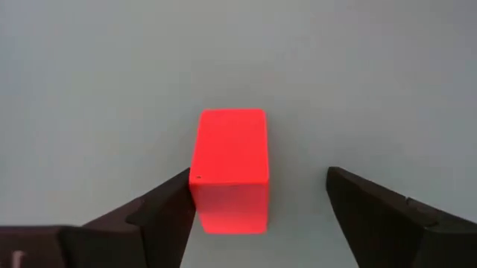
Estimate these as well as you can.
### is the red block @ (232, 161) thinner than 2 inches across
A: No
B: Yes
B

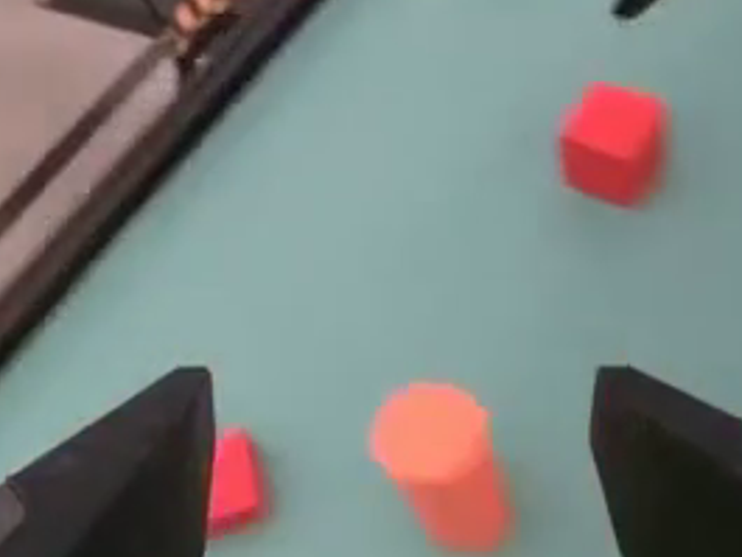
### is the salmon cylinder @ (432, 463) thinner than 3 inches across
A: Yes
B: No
A

